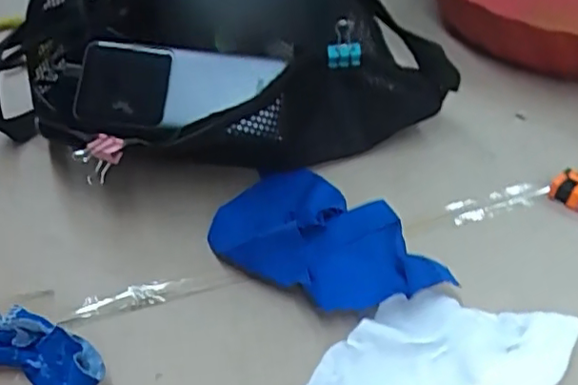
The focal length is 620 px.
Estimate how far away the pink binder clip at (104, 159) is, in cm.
33.5
